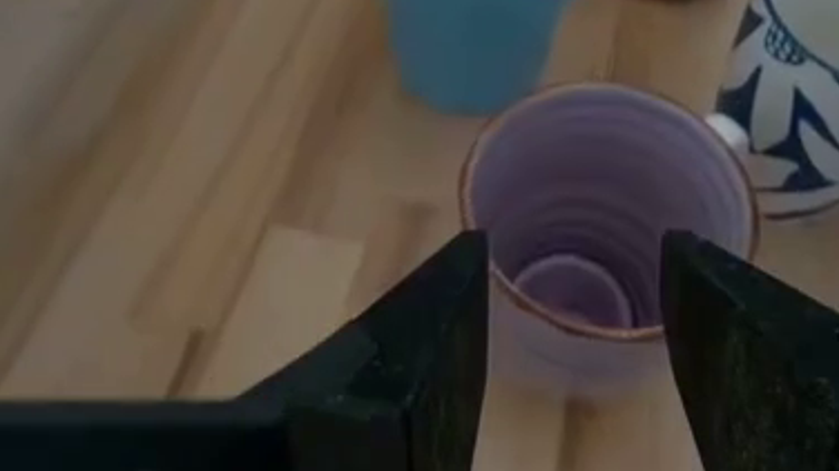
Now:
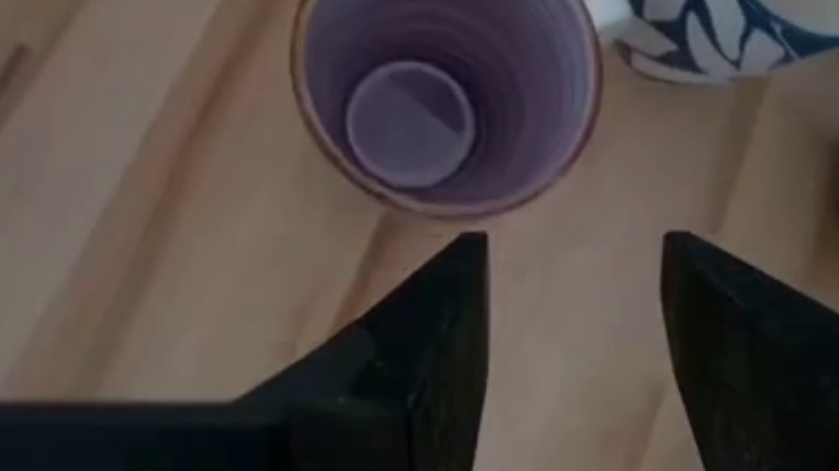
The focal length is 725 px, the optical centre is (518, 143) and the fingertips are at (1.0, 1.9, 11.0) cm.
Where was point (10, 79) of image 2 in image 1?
[189, 361]
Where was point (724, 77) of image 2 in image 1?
out of view
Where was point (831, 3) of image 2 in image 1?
out of view
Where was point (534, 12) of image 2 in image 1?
[662, 155]
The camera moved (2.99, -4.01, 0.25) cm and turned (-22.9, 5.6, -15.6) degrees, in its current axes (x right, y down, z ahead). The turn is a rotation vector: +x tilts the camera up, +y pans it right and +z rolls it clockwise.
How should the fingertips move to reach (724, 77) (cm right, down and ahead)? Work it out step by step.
Match in image 1: out of view, so can't triangulate
Estimated depth ~ 27.9 cm
Right of the camera = (x - centre x) * depth / focal length = (724 - 518) * 27.9 / 725 = 7.9 cm
Down from the camera = (y - centre y) * depth / focal length = (77 - 143) * 27.9 / 725 = -2.5 cm
From the fingertips = (right, down, depth) - fingertips = (7.9, -2.5, 27.9) - (1.0, 1.9, 11.0) = (6.9, -4.4, 16.9) cm
Would the fingertips close on that exact spot? no
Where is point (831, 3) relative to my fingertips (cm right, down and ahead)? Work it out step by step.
Match in image 1: out of view, so can't triangulate
Estimated depth ~ 23.6 cm
Right of the camera = (x - centre x) * depth / focal length = (831 - 518) * 23.6 / 725 = 10.2 cm
Down from the camera = (y - centre y) * depth / focal length = (3 - 143) * 23.6 / 725 = -4.6 cm
From the fingertips = (right, down, depth) - fingertips = (10.2, -4.6, 23.6) - (1.0, 1.9, 11.0) = (9.2, -6.5, 12.6) cm
Would the fingertips close on that exact spot? no
